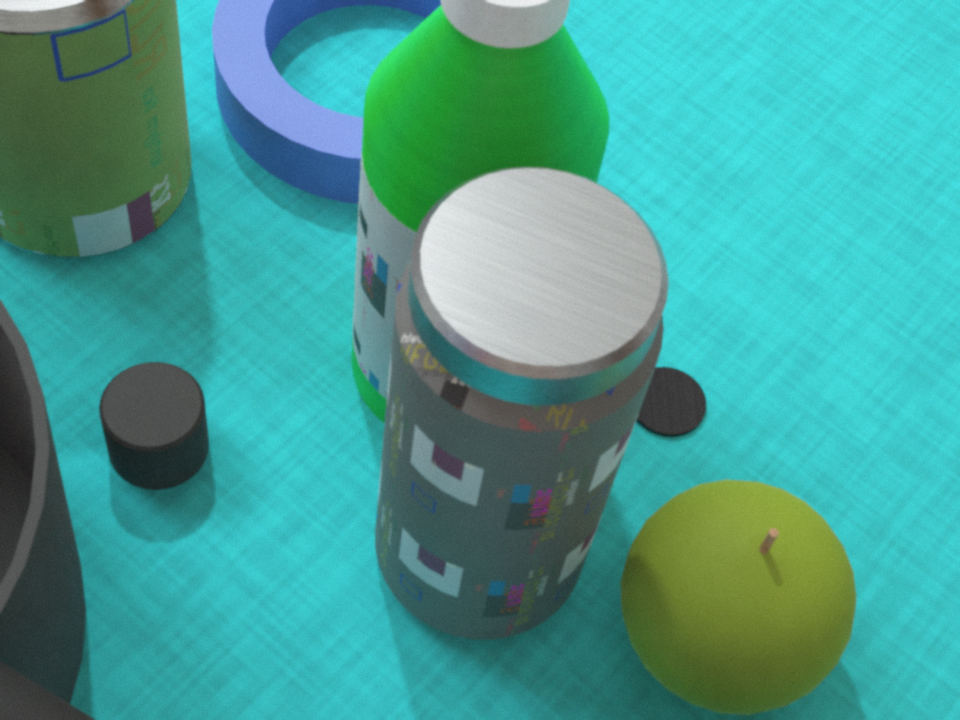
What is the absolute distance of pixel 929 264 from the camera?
1.753 feet

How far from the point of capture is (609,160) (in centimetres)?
54.5

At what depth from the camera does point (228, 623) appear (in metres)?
0.440

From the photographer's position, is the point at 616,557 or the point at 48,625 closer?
the point at 48,625

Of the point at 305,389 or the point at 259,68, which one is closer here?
the point at 305,389

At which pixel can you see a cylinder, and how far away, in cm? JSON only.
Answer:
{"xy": [155, 425], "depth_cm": 44.3}

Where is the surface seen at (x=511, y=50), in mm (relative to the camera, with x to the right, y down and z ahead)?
(7, -71, 357)

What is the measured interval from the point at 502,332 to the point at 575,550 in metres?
0.101

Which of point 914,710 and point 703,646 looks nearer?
point 703,646

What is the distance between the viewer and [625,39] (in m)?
0.578

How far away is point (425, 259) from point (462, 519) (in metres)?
0.075

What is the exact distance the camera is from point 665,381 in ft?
1.626

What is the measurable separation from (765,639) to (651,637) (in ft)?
0.102

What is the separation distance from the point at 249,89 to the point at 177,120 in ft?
0.132

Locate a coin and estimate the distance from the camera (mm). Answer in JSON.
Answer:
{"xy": [672, 403], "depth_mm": 492}

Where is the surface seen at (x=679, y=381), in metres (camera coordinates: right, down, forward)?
(0.064, 0.007, 0.496)

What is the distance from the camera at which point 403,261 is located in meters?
0.406

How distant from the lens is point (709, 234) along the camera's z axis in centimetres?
53.2

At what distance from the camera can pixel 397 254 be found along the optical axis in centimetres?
40.5
